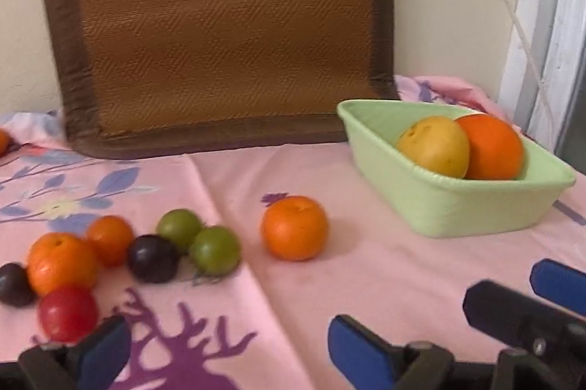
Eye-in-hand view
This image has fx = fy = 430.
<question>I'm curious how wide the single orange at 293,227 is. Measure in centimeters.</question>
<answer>4.1 centimeters.</answer>
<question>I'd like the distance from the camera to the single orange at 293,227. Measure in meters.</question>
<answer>0.245 meters.</answer>
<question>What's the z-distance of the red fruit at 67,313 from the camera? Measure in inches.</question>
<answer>7.3 inches.</answer>
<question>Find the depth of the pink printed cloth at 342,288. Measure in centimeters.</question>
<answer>23.8 centimeters.</answer>
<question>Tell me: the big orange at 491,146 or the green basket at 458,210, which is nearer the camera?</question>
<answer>The green basket.</answer>
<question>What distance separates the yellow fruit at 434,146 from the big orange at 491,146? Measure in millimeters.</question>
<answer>66 millimeters.</answer>
